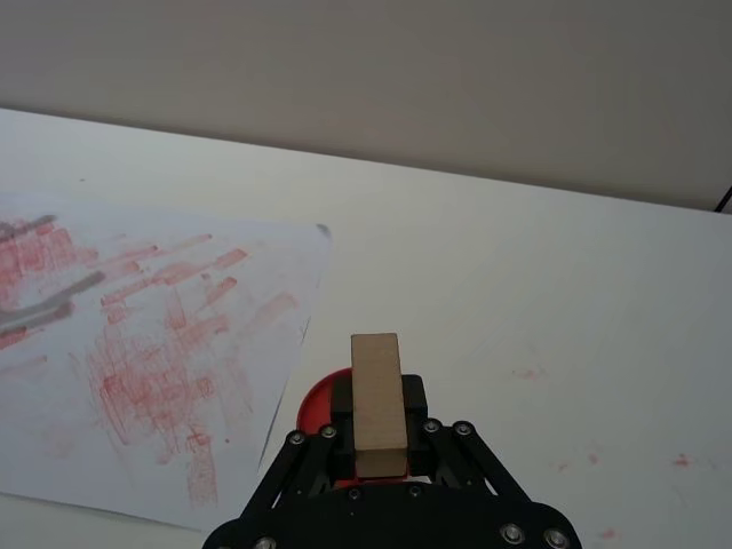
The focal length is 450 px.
Measured in 3D, the distance from pixel (670, 22) to pixel (276, 419) is 325 mm.
From the lens, pixel (276, 419) is about 238 mm away.
Along the camera's viewing axis, pixel (93, 129) is 432 mm out.
A string stretched from pixel (332, 522) to pixel (484, 209) would measure 287 mm.
Seen from the camera, pixel (103, 248) lies at a depth of 325 mm.
